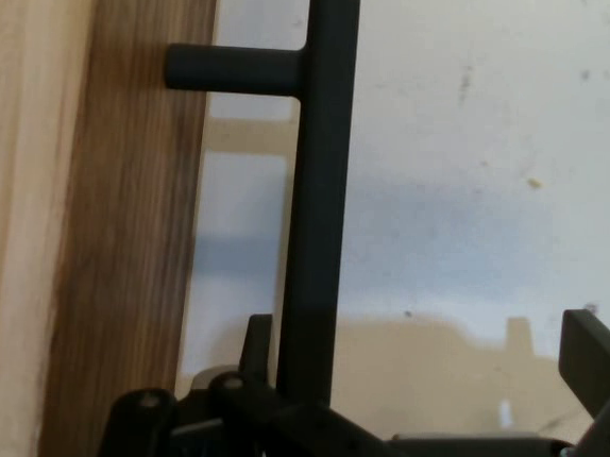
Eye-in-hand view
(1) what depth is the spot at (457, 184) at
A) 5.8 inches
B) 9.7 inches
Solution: B
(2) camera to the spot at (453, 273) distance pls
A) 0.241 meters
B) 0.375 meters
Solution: A
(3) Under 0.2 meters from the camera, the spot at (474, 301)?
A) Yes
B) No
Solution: B
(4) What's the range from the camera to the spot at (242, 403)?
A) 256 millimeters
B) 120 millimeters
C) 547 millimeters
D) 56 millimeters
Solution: B
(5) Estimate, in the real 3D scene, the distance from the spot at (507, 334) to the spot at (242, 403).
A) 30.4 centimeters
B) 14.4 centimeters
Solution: B
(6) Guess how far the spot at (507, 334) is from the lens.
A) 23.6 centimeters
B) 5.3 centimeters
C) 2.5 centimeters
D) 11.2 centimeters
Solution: A
